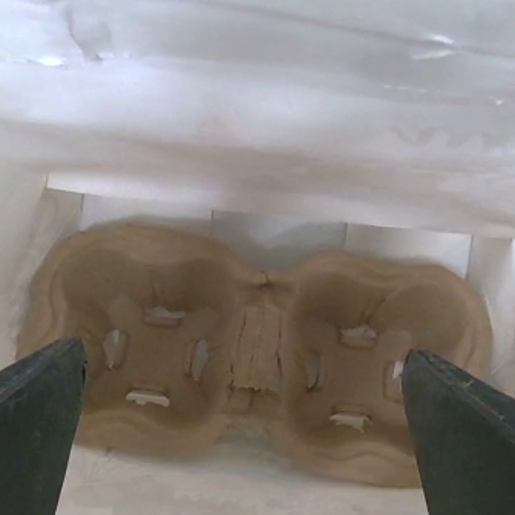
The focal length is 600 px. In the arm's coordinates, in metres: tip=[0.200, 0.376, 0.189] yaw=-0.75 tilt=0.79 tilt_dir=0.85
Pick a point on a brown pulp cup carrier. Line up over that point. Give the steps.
Brown pulp cup carrier: at (207, 344)
Spot straight below the gripper: (253, 309)
Gap right in the image: about -0.020 m
Gap up in the image: about -0.016 m
Image right, in the arm's axes = (cos(yaw), sin(yaw)) = (cos(-0.75), sin(-0.75)) = (0.732, -0.682)
Image up, in the arm's axes = (-sin(yaw), cos(yaw)) = (0.682, 0.732)
Move = gap right * image right + gap up * image up = -0.020 * (0.732, -0.682) + (-0.016) * (0.682, 0.732) = (-0.026, 0.002) m
New position = tip + move = (0.200, 0.376) + (-0.026, 0.002) = (0.174, 0.378) m
Distance to move = sqrt((-0.026)^2 + 0.002^2) = 0.026 m
Lined up before the move (within 0.02 m)? 0.026 >= 0.02, so no
